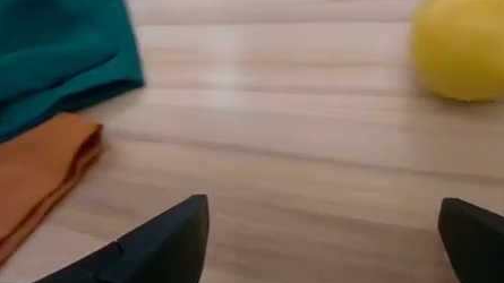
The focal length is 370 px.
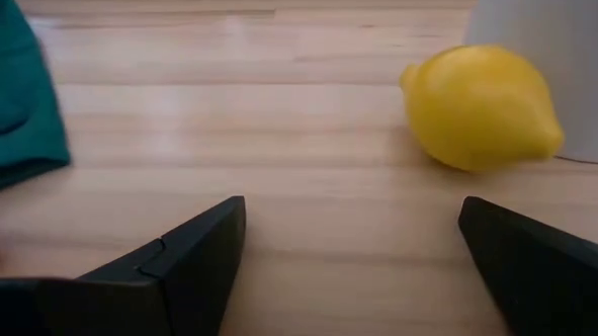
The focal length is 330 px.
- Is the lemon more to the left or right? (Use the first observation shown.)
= right
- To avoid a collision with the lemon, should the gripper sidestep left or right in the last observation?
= left
